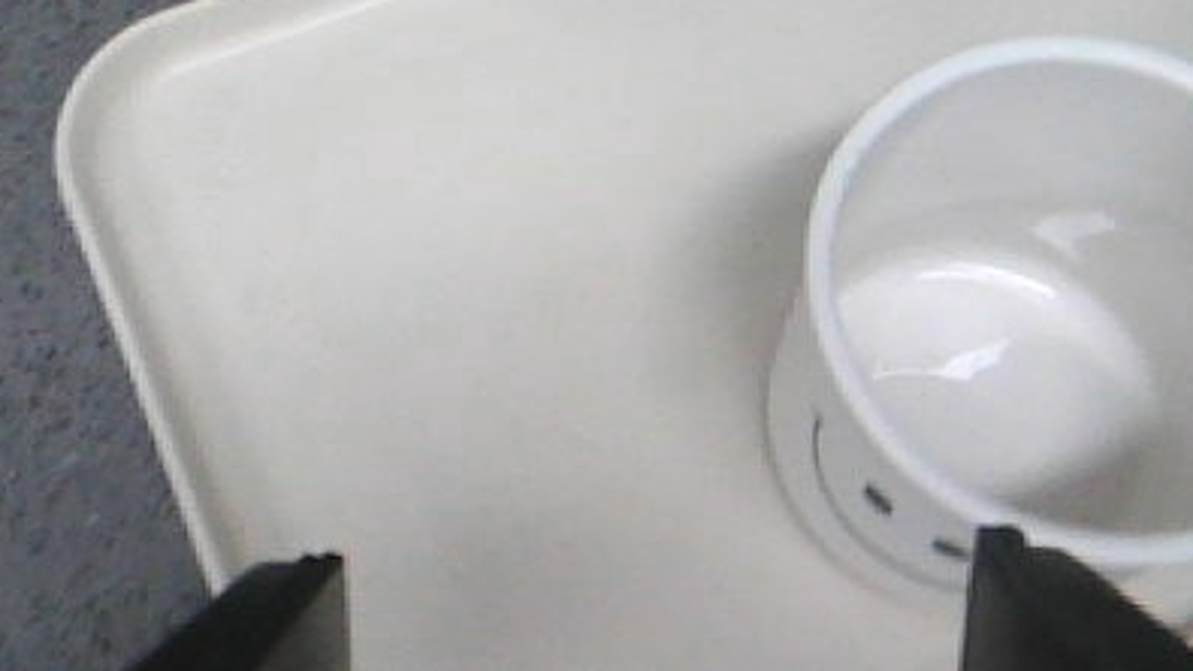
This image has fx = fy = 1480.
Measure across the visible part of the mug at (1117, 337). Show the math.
Actual span: about 8.8 cm
Edge pixels: (1116, 43), (1119, 569)
Apparent span = sqrt((1119 - 1116)^2 + (569 - 43)^2) = 526 px
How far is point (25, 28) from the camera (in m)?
0.342
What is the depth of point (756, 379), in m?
0.323
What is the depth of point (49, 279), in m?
0.323
